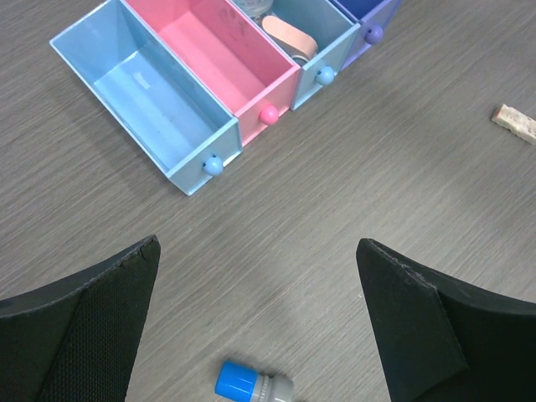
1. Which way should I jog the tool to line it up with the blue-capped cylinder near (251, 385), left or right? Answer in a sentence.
In this image, the blue-capped cylinder near (251, 385) sits on the gripper's left.
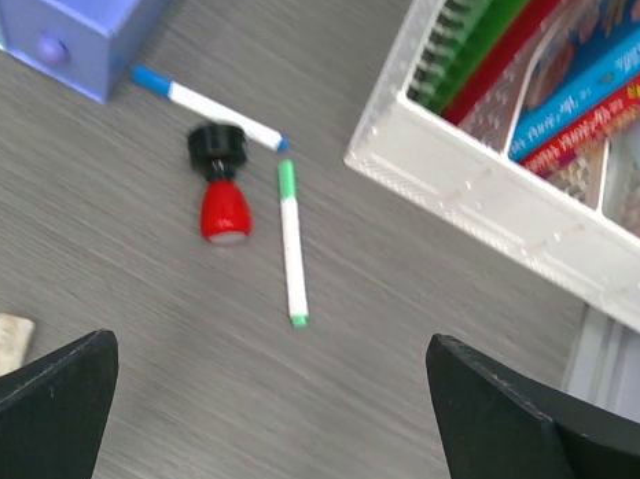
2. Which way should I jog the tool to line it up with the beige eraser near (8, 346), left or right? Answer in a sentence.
In this image, the beige eraser near (8, 346) sits on the gripper's left.
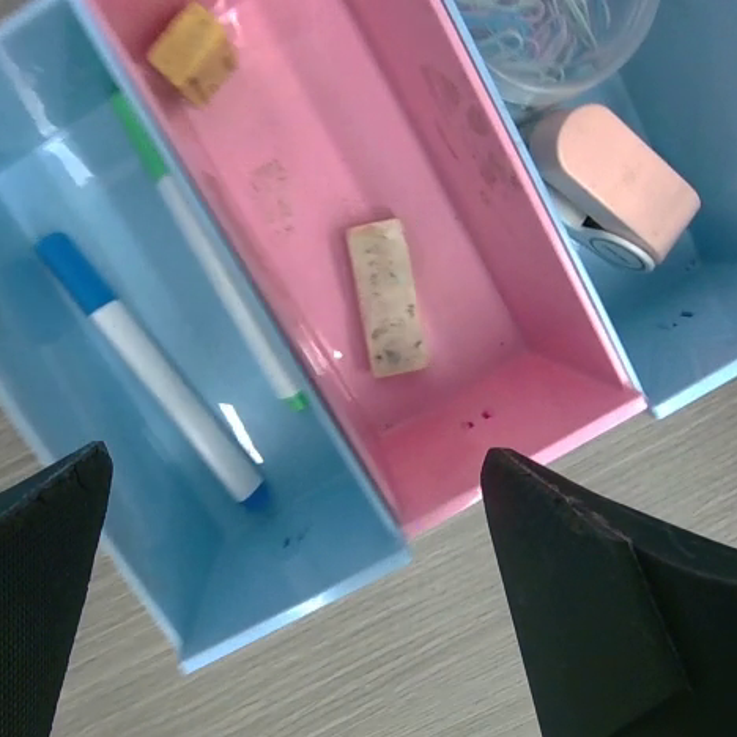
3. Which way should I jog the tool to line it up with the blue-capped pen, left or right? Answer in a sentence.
In this image, the blue-capped pen sits on the gripper's left.
